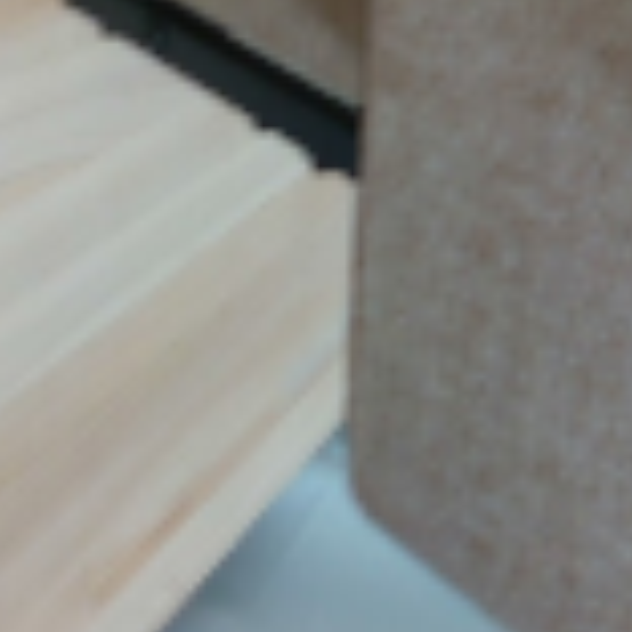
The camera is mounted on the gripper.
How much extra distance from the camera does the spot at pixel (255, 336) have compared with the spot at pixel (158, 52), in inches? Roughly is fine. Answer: 9 inches
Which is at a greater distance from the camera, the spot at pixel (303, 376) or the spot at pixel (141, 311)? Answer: the spot at pixel (303, 376)
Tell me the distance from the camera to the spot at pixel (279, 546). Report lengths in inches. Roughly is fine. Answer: 29 inches
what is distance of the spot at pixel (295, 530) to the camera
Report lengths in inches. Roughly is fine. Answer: 30 inches
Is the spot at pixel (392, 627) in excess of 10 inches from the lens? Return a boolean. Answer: true
